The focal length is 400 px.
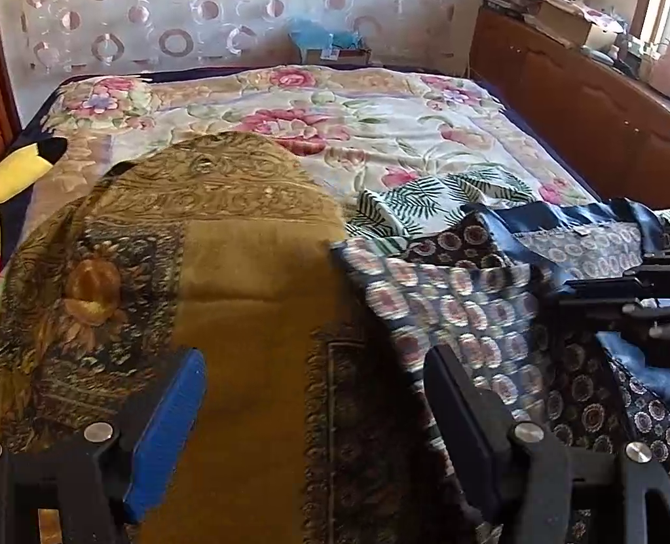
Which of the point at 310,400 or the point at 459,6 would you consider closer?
the point at 310,400

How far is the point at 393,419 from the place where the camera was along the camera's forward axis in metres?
0.134

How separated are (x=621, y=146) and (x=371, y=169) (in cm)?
110.8

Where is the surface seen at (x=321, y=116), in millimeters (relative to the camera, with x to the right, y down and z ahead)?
(-31, -397, 980)

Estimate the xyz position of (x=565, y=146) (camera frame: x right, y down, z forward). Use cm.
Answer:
(100.0, -52.1, 147.7)

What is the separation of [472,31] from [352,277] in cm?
221.9

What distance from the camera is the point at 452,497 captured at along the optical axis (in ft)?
0.370

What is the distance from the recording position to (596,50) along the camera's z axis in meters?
1.253

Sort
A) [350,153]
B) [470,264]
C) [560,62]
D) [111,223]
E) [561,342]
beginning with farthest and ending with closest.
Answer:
[560,62] > [350,153] > [470,264] > [561,342] > [111,223]

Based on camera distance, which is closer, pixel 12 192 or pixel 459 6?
pixel 12 192

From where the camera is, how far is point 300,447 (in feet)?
0.416

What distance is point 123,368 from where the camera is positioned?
5.46 inches

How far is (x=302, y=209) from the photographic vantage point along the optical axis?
203mm

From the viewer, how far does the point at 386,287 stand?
6.32 inches

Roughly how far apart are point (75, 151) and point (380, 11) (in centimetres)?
156.7

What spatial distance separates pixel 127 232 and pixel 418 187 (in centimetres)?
65.9

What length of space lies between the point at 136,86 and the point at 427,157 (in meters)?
0.813

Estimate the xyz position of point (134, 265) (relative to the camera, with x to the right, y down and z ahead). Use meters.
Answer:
(-0.088, -0.002, 0.163)

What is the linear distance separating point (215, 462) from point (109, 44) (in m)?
1.906

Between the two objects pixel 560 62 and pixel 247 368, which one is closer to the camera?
pixel 247 368

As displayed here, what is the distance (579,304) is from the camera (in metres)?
0.206

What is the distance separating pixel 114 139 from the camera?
2.613 ft

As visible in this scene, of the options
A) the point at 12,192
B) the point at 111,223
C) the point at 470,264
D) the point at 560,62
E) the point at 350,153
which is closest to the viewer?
the point at 111,223
